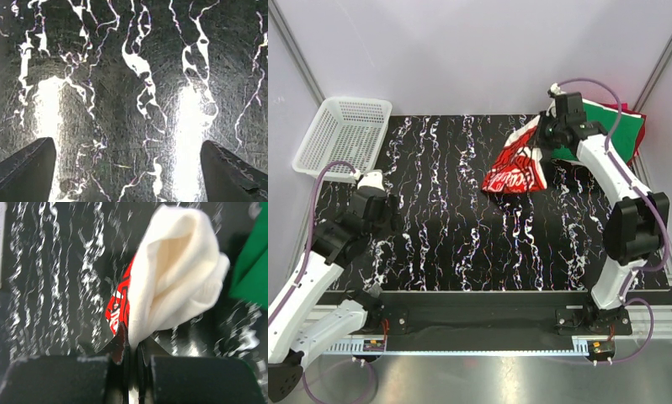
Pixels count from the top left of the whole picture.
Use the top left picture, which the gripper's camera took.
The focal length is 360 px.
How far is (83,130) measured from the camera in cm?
32.8

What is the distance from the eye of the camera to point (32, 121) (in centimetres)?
32.6

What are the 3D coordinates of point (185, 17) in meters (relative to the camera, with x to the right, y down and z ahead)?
(0.046, -0.075, 0.327)

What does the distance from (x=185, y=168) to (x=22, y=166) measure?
0.798 ft

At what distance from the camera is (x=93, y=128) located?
329 millimetres

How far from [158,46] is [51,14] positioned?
0.10m

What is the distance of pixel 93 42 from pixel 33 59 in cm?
5.6

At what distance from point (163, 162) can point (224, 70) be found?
102 mm

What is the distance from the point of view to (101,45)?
12.81 inches

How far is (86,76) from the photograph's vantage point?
326 mm

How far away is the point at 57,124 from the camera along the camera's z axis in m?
0.33

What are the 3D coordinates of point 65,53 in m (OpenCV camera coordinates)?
(-0.061, -0.043, 0.324)

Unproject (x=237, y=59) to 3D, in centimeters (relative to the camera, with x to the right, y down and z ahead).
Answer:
(9.4, -3.8, 33.1)

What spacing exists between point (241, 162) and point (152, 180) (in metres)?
0.23

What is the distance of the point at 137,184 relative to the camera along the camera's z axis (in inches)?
13.11

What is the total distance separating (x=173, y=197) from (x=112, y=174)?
6.1 cm

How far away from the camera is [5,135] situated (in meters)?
0.33

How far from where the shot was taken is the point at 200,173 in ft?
1.10
